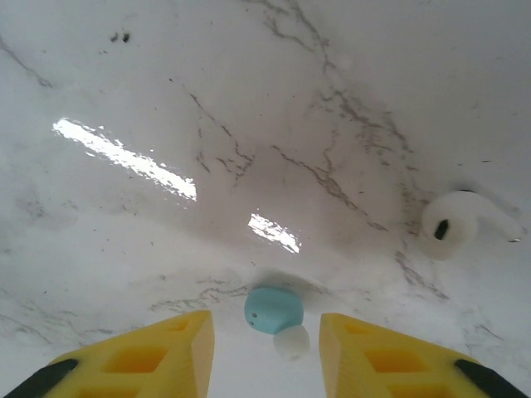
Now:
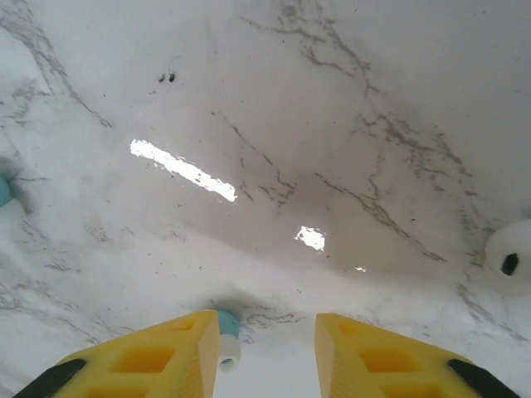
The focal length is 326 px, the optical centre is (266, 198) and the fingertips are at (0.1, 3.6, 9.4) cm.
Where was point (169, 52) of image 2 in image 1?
[124, 9]
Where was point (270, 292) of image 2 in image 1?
[225, 266]
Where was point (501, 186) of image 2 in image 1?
[436, 162]
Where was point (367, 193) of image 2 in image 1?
[322, 166]
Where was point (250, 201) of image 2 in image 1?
[206, 173]
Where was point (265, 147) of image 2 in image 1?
[225, 117]
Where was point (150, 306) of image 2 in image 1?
[95, 286]
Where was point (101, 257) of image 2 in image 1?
[36, 235]
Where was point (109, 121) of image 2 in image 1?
[49, 81]
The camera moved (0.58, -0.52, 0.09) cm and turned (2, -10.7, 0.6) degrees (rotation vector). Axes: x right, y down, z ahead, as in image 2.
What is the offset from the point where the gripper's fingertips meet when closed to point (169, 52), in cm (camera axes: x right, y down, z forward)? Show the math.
Match in image 1: (124, 9)
Lens distortion: small
Without the rotation = (124, 9) rotated by (-2, 10.7, -0.6) degrees = (192, 36)
Shift in x = 192 - 169 = 23 px
Pixels from centre = 192 - 266 = -74 px
Depth = (focal length · move right - pixels from centre · move ahead) / shift = (326 · 0.58 - (-74) · 0.09) / 23 = (189.08 - (-6.66)) / 23 = 195.74 / 23 = 8.5 cm
Right of the camera = (x - centre x) · depth / focal length = (169 - 266) · 8.5 / 326 = -2.5 cm
Down from the camera = (y - centre y) · depth / focal length = (52 - 198) · 8.5 / 326 = -3.8 cm
From the fingertips = (right, down, depth) - fingertips = (-2.5, -3.8, 8.5) - (0.1, 3.6, 9.4) = (-2.6, -7.4, -0.9) cm
Between the fingers? no
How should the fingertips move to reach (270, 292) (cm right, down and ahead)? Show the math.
Match in image 1: (225, 266)
Lens distortion: small
Without the rotation = (225, 266) rotated by (-2, 10.7, -0.6) degrees = (287, 278)
Shift in x = 287 - 270 = 17 px
Pixels from centre = 287 - 266 = 21 px
Depth = (focal length · move right - pixels from centre · move ahead) / shift = (326 · 0.58 - 21 · 0.09) / 17 = (189.08 - 1.89) / 17 = 187.19 / 17 = 11.0 cm
Right of the camera = (x - centre x) · depth / focal length = (270 - 266) · 11.0 / 326 = 0.1 cm
Down from the camera = (y - centre y) · depth / focal length = (292 - 198) · 11.0 / 326 = 3.2 cm
From the fingertips = (right, down, depth) - fingertips = (0.1, 3.2, 11.0) - (0.1, 3.6, 9.4) = (0.0, -0.4, 1.6) cm
Between the fingers? no
